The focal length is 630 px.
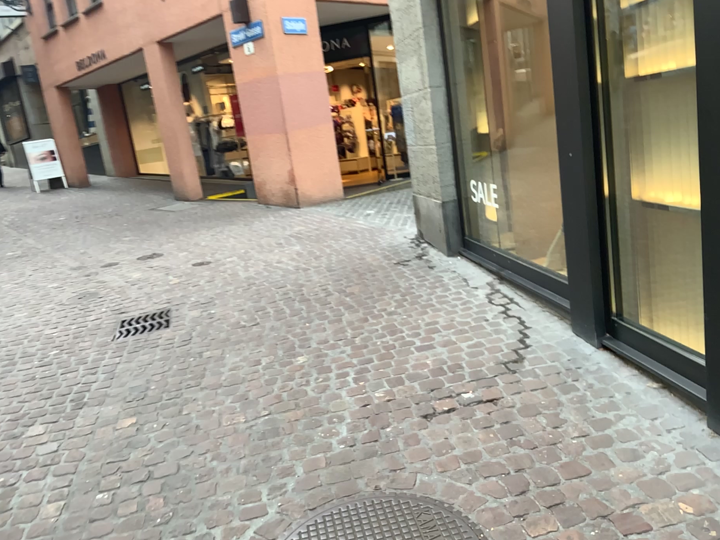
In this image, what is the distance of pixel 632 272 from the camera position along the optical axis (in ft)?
10.1

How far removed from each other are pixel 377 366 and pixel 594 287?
1.14 m

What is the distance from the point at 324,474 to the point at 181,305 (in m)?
2.82

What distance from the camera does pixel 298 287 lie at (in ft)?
16.0

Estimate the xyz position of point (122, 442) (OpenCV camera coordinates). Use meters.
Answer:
(-1.10, 0.80, 2.88)

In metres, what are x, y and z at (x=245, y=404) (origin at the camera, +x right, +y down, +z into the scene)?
(-0.56, 0.66, 3.07)

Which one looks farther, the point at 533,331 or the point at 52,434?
the point at 533,331

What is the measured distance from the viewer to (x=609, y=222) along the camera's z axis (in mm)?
3044

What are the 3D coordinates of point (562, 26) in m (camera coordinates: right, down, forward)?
(0.89, -1.07, 2.78)

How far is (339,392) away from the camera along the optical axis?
3.04 m

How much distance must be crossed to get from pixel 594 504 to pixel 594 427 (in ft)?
1.49

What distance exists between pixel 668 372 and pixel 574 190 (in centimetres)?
93

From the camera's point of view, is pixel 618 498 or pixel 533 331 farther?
pixel 533 331

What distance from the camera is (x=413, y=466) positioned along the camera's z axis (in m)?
2.39

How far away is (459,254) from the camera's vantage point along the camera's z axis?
16.4 ft

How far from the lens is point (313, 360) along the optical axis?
11.3 feet

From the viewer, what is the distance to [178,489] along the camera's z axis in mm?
2471

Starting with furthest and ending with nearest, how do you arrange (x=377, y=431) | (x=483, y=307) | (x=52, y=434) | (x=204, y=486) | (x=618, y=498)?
(x=483, y=307) > (x=52, y=434) > (x=377, y=431) > (x=204, y=486) > (x=618, y=498)

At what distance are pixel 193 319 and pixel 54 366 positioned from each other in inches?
37.2

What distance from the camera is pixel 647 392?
2606 millimetres

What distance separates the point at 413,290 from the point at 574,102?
188 centimetres

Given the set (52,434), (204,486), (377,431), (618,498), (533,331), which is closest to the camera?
(618,498)
